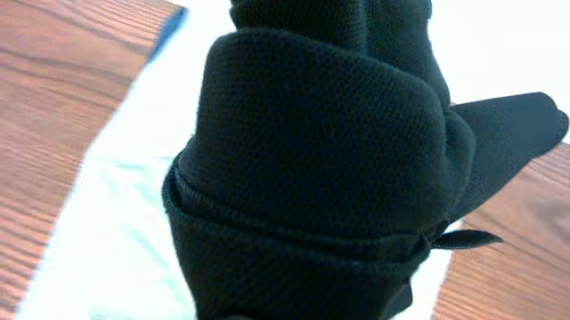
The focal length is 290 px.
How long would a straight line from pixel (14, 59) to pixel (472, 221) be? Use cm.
51.5 cm
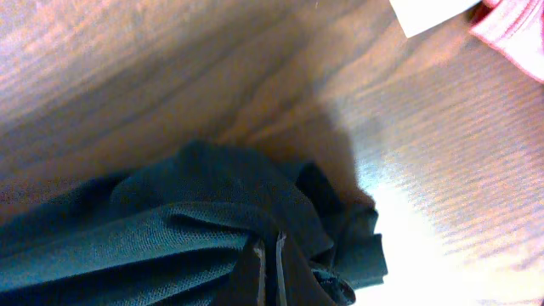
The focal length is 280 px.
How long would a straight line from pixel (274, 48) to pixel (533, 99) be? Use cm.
16.0 cm
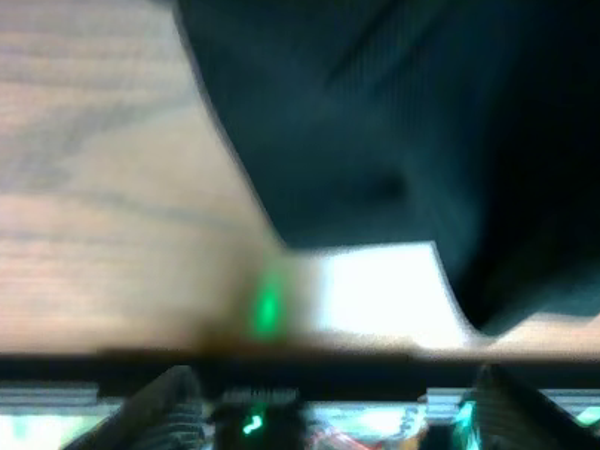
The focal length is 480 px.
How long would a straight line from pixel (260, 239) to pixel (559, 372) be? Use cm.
20.9 cm
